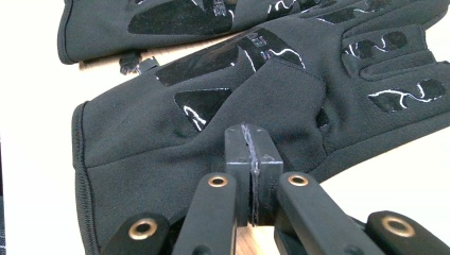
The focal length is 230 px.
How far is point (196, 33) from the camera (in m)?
0.17
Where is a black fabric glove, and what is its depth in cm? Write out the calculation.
Position in the image: (330, 77)
Edge pixels: (76, 175), (431, 55)
Span in the image = √((431 − 76)² + (175 − 55)²) = 375 px
True span ≈ 21.1 cm
Depth = focal length × true span / span in the image = 230 × 21.1 / 375 = 12.9 cm
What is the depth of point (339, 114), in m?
0.12
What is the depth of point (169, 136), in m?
0.12
